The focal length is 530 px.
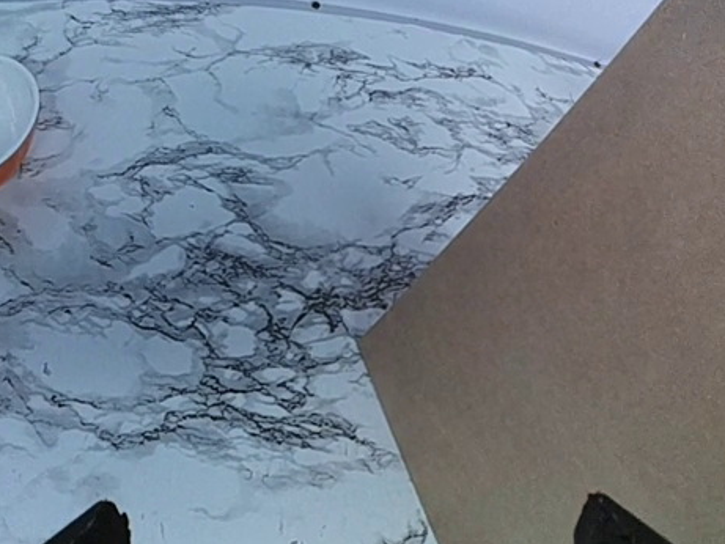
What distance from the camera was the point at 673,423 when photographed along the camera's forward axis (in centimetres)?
14.2

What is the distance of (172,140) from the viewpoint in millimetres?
373

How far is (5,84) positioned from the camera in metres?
0.297

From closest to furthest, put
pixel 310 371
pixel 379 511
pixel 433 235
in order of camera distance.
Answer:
pixel 379 511
pixel 310 371
pixel 433 235

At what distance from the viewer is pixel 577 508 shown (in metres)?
0.186

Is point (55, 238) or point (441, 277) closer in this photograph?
point (441, 277)

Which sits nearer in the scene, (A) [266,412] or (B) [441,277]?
(B) [441,277]

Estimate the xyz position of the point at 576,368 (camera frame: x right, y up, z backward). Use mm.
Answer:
(77, -35, -178)

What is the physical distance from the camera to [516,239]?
0.197 metres

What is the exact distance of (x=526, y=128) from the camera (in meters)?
0.513

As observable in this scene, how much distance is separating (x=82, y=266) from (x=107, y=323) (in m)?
0.043

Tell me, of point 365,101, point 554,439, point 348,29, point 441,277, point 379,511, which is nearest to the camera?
point 554,439

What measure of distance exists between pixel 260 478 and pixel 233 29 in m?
0.383

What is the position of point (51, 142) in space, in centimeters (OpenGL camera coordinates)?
(-23.0, 9.5, -33.9)

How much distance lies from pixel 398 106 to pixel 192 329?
0.900 feet

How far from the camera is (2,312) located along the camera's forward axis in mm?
279

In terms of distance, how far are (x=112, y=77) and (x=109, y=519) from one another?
39.2 centimetres

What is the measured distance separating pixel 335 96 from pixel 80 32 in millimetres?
240

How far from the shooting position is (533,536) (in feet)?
0.704

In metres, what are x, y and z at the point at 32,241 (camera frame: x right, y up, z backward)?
(-0.218, 0.019, -0.305)

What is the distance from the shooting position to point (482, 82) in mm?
523

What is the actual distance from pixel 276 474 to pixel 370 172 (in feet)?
0.788

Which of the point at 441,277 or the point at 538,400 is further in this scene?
the point at 441,277
